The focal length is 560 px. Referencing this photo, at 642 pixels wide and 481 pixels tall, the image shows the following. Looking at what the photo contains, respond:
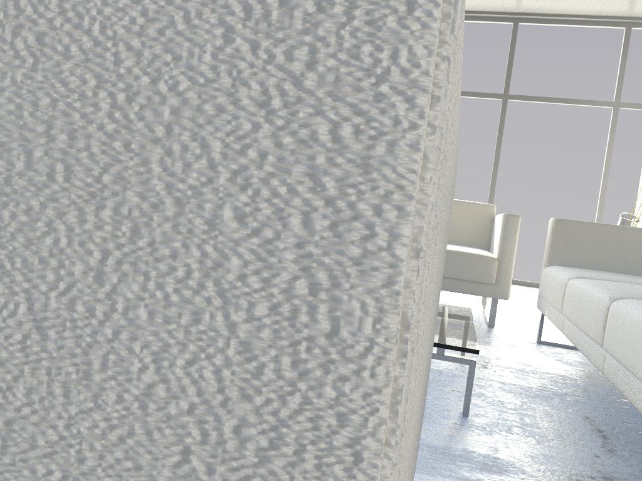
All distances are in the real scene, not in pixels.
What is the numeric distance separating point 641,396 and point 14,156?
1320mm

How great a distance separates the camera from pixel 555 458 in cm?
128

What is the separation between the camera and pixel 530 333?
2825mm

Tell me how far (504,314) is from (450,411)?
2.01 m

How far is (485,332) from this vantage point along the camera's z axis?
2.69 m

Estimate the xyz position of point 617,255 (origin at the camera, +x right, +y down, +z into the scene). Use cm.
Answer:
(133, 7, 250)

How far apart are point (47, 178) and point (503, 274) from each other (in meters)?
2.84

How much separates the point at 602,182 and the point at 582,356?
313 cm

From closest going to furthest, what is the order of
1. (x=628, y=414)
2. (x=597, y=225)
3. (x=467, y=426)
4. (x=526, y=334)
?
1. (x=467, y=426)
2. (x=628, y=414)
3. (x=597, y=225)
4. (x=526, y=334)

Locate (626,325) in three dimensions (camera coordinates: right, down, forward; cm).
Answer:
(71, 20, 129)

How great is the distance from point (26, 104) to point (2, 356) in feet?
0.28

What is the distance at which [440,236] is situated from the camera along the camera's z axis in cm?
30

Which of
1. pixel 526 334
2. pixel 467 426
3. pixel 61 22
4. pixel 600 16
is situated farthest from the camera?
pixel 600 16

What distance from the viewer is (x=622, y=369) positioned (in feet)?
4.35

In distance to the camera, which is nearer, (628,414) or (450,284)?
(628,414)

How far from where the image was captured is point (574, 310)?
1811 millimetres

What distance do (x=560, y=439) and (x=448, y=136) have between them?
143 centimetres

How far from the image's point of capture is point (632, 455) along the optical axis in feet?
4.44

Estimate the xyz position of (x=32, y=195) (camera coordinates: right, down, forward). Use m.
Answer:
(-0.09, -0.01, 0.18)

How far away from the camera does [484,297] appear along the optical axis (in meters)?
3.60

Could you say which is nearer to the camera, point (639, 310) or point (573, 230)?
point (639, 310)

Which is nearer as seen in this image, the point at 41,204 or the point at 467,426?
the point at 41,204

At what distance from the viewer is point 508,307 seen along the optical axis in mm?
3660
